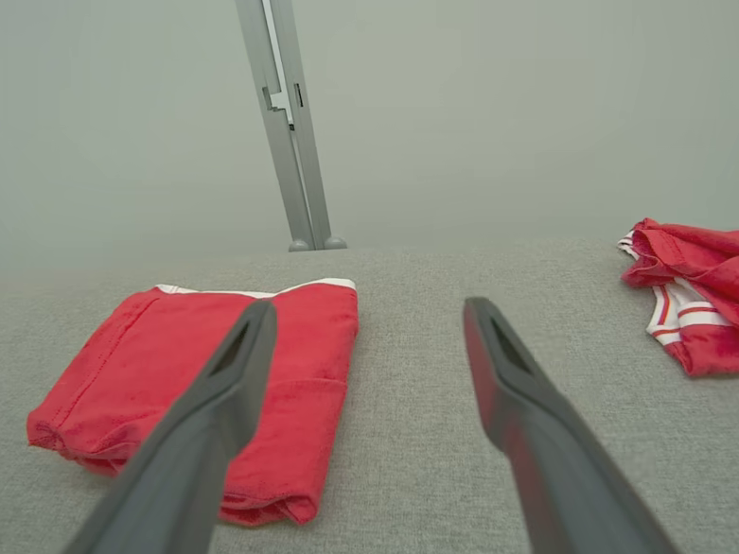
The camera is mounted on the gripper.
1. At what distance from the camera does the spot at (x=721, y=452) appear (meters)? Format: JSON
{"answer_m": 0.229}
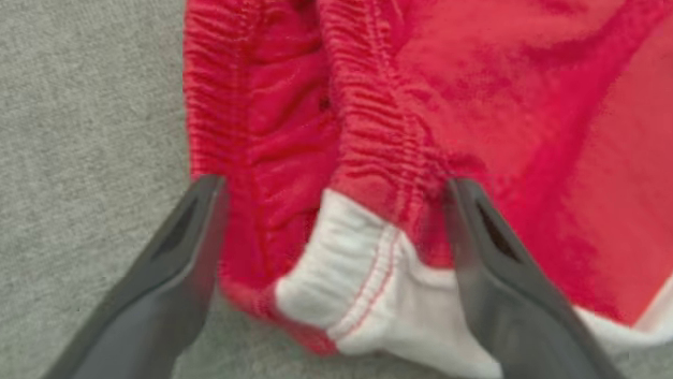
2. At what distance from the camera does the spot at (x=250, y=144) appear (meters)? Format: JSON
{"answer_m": 0.117}
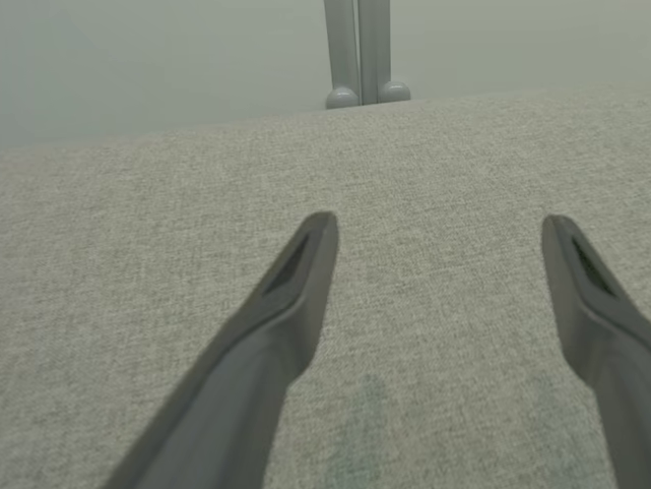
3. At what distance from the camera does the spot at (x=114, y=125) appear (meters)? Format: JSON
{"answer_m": 0.583}
